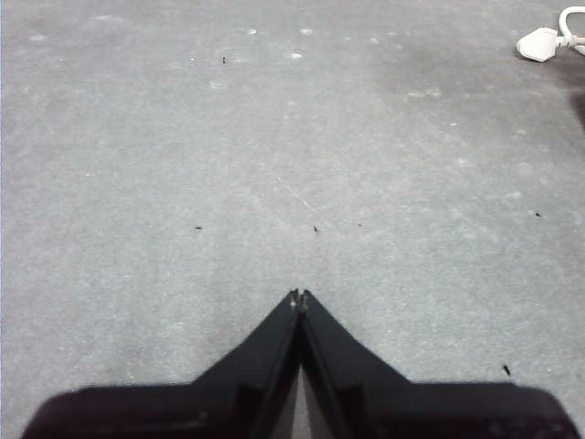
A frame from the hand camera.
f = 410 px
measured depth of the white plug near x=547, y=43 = 44.3 cm.
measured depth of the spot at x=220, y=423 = 5.2 cm.
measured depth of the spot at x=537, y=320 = 21.3 cm.
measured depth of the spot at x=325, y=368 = 8.4 cm.
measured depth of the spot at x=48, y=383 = 18.3 cm.
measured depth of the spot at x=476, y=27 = 52.0 cm.
